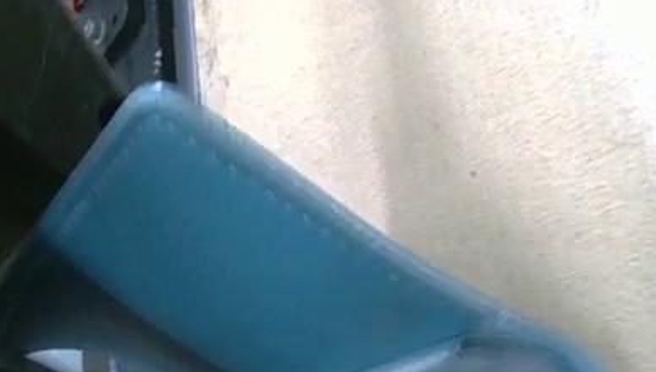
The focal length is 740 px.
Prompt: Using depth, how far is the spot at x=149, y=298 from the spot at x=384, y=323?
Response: 0.041m

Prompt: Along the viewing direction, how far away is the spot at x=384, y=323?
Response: 0.129m

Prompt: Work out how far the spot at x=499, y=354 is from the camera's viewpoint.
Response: 0.132m

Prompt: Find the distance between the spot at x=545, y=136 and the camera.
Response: 0.168m

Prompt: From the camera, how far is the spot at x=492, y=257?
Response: 0.176m

